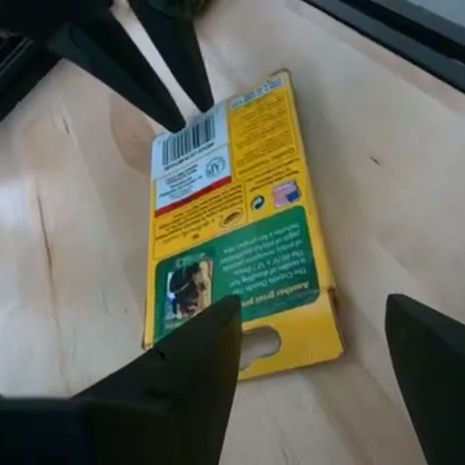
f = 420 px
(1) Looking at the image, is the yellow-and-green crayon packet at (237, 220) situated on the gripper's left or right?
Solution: Left.
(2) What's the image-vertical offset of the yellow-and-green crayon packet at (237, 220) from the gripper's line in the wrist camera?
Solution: Up: 0.9 centimeters.
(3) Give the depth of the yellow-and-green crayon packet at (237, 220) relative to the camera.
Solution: 15.3 centimeters.
